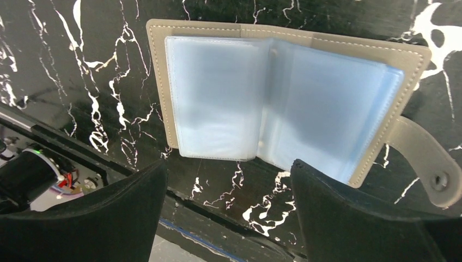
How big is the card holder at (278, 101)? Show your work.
True size ~ 12.9 cm
Edge pixels: (170, 87), (380, 122)
Size in the image = sqrt((380 - 170)**2 + (122 - 87)**2) = 213 px
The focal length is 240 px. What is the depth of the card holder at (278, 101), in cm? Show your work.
Depth = focal length * true size / size in the image = 240 * 12.9 / 213 = 14.5 cm
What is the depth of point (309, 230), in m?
0.114
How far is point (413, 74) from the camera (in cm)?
12.6
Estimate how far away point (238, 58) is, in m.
0.143
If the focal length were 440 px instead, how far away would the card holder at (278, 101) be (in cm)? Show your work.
Depth = focal length * true size / size in the image = 440 * 12.9 / 213 = 26.6 cm
